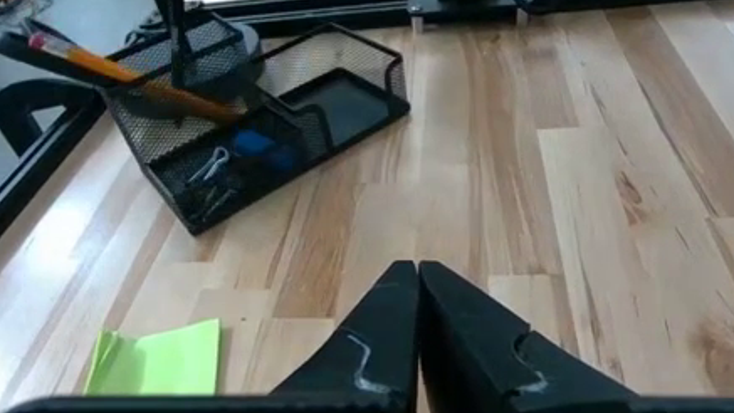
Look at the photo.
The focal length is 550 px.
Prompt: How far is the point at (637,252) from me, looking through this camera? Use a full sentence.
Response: The point at (637,252) lies at roughly 320 mm from the camera.

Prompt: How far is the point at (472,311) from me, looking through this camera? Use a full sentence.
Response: The point at (472,311) lies at roughly 81 mm from the camera.

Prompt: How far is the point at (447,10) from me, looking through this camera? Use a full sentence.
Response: The point at (447,10) lies at roughly 557 mm from the camera.

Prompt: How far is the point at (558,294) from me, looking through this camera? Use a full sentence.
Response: The point at (558,294) lies at roughly 308 mm from the camera.

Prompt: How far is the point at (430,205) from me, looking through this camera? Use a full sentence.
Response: The point at (430,205) lies at roughly 378 mm from the camera.

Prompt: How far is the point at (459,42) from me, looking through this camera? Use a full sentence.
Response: The point at (459,42) lies at roughly 545 mm from the camera.

